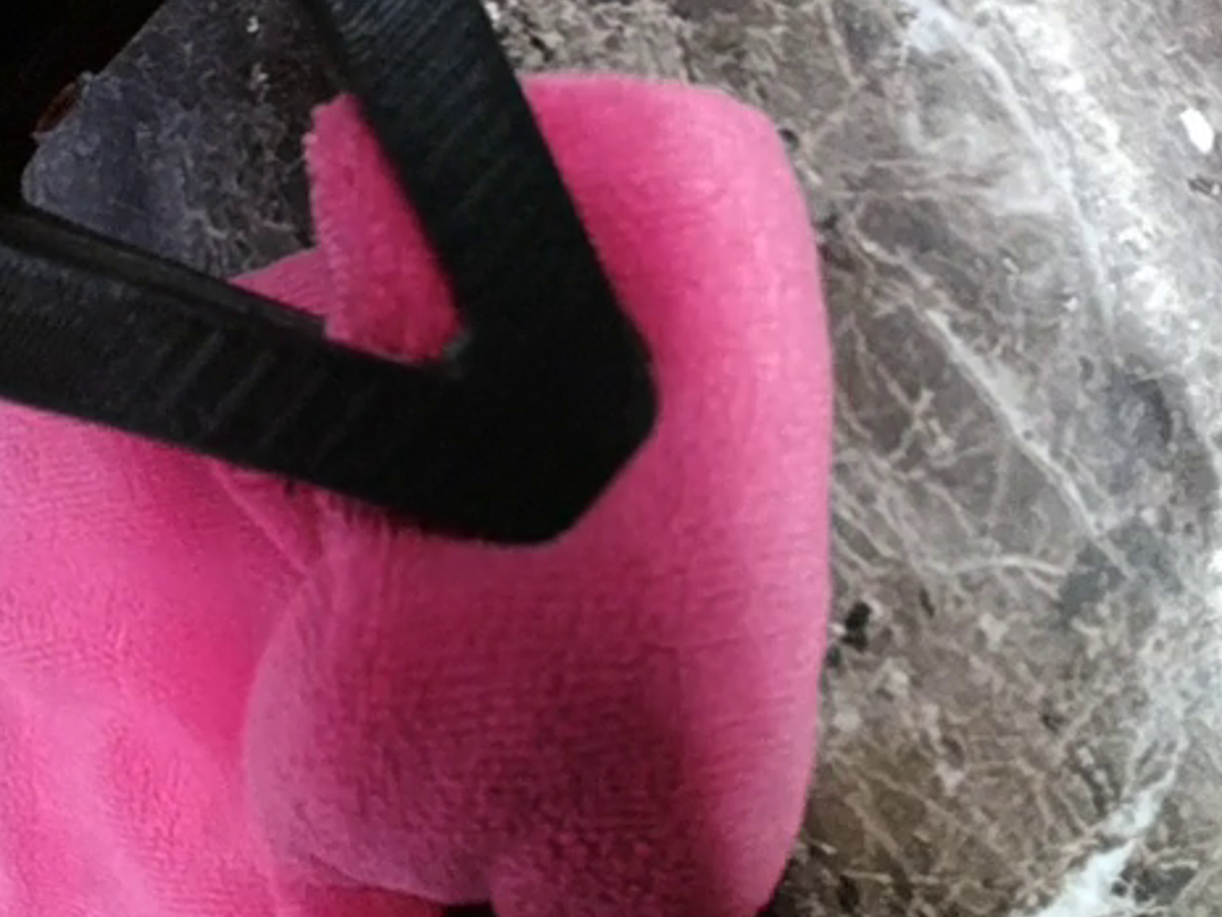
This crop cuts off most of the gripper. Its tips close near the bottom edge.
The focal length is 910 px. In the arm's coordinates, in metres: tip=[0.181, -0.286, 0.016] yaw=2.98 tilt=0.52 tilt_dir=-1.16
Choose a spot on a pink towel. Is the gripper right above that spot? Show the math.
Pink towel: at (175, 733)
Spot straight below the gripper: (637, 853)
Gap right in the picture ≈ -0.062 m
Gap up in the picture ≈ 0.011 m
Picture right, in the arm's axes = (cos(yaw), sin(yaw)) = (cos(2.98), sin(2.98)) = (-0.987, 0.161)
Picture up, in the arm's axes = (-sin(yaw), cos(yaw)) = (-0.161, -0.987)
Move = gap right * picture right + gap up * picture up = -0.062 * (-0.987, 0.161) + 0.011 * (-0.161, -0.987) = (0.059, -0.021) m
Goal = tip + move = (0.181, -0.286) + (0.059, -0.021) = (0.240, -0.307) m
Length of the move = sqrt(0.059^2 + (-0.021)^2) = 0.063 m
Lined up (within 0.02 m)? 0.063 >= 0.02, so no
